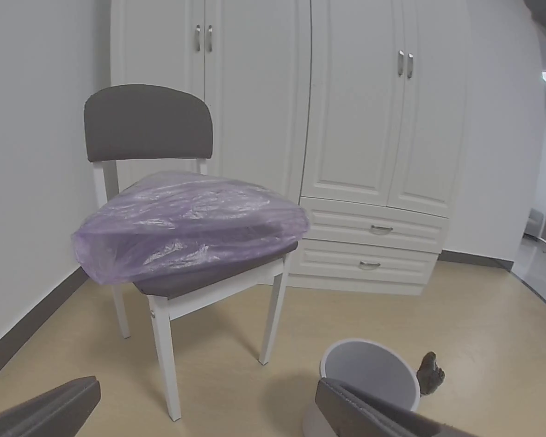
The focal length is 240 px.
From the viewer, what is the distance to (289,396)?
23.11 inches

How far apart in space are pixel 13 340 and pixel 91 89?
1.204 metres

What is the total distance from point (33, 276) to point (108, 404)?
588 mm

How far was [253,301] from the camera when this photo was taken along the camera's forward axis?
1015mm

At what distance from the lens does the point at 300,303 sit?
41.54 inches

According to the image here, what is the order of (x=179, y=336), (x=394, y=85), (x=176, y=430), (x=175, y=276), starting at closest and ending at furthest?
(x=175, y=276) < (x=176, y=430) < (x=179, y=336) < (x=394, y=85)

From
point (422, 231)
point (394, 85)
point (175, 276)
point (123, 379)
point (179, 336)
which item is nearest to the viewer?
point (175, 276)

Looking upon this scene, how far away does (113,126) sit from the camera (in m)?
0.497

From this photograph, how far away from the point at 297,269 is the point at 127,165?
90.8 centimetres

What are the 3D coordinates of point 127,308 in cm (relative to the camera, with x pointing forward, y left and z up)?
(80.5, 58.6, -35.9)

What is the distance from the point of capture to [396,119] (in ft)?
3.194

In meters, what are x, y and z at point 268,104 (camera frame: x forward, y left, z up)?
(0.913, 0.001, 0.438)

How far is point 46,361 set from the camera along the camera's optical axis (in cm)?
45.3

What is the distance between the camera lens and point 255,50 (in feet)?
2.776

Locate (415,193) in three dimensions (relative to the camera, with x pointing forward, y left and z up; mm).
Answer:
(1076, -653, 130)

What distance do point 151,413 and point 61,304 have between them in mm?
684

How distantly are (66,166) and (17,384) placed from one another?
2.927 ft

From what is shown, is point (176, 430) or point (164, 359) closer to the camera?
point (164, 359)

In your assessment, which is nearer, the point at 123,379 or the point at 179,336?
the point at 123,379

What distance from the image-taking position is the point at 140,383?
0.508 meters

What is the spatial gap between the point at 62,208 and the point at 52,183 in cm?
12.1

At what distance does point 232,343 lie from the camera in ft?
2.466

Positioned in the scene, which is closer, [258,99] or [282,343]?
[282,343]
